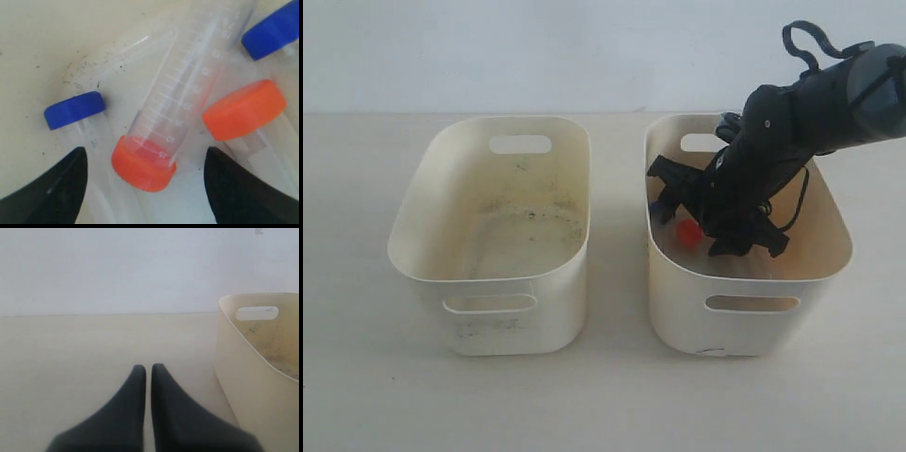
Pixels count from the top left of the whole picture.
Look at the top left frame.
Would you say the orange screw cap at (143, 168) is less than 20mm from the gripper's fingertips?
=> Yes.
